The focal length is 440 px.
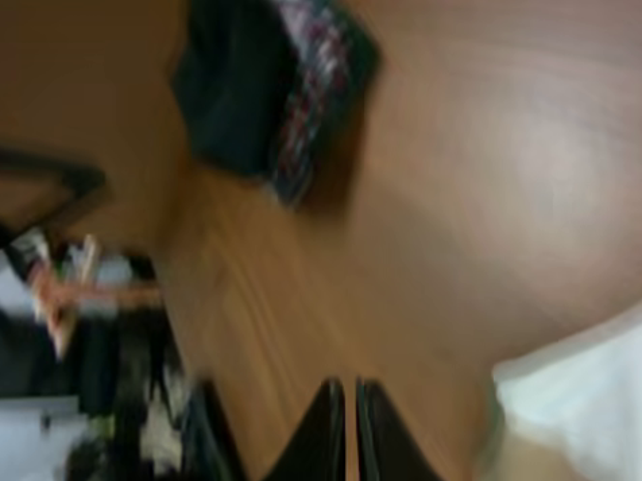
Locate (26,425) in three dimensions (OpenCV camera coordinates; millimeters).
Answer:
(-1496, 944, 2363)

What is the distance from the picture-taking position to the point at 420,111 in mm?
371

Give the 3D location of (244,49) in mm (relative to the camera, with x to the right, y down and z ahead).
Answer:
(-73, -186, 430)

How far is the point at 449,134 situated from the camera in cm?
34.0

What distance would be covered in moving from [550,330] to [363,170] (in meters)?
0.226

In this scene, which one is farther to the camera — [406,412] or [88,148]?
[88,148]

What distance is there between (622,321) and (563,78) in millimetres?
159

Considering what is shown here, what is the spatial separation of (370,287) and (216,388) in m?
0.298

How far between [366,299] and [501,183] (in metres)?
0.152

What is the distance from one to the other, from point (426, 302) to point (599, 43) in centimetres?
20.7

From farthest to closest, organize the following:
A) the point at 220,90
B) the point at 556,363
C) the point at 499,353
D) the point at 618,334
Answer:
1. the point at 220,90
2. the point at 499,353
3. the point at 556,363
4. the point at 618,334

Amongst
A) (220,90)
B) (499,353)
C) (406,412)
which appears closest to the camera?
(499,353)

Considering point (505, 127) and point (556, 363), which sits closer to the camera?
point (556, 363)

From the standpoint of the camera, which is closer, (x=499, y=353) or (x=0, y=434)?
(x=499, y=353)

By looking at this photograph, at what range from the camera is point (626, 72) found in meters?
0.241

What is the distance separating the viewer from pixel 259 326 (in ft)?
1.687

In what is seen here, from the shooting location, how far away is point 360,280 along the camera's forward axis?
39.1 cm

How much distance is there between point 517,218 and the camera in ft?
0.922

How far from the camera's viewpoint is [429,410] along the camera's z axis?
1.015ft

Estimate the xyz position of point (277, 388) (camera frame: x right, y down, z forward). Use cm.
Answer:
(-4.5, 15.6, 46.5)

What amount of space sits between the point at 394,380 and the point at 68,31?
0.671 m

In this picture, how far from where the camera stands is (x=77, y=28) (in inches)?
26.07

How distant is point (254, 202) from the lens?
0.579 m
